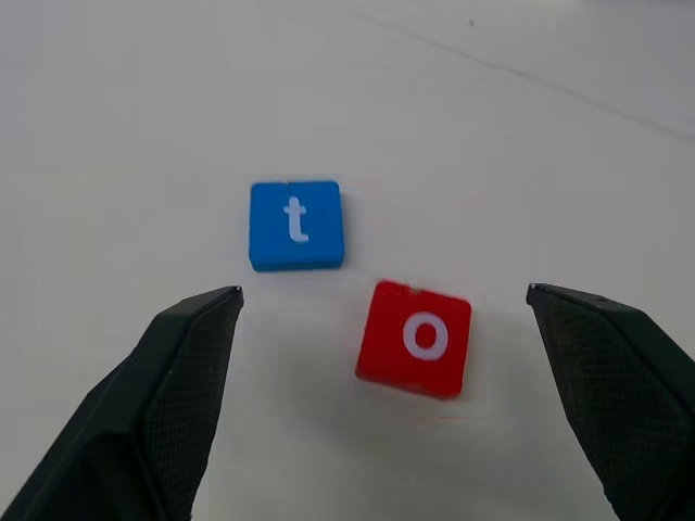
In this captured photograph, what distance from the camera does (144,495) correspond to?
0.198 ft

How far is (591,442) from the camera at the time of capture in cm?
7.8

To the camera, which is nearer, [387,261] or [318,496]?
[318,496]

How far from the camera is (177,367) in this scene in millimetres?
66

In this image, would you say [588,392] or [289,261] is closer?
[588,392]

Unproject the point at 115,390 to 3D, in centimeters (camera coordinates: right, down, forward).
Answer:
(-3.3, 1.9, 6.2)

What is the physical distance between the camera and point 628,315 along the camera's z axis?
0.075 metres

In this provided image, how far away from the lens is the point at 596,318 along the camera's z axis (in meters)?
0.077

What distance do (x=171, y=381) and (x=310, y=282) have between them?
84mm

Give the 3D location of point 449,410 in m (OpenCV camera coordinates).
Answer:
(0.032, 0.045, 0.129)

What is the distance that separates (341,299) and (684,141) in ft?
0.603

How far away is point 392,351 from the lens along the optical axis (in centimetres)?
12.7

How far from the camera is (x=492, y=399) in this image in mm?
131

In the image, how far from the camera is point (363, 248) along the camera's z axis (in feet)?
0.504

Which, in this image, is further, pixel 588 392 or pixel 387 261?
pixel 387 261

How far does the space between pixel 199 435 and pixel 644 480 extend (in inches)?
2.81
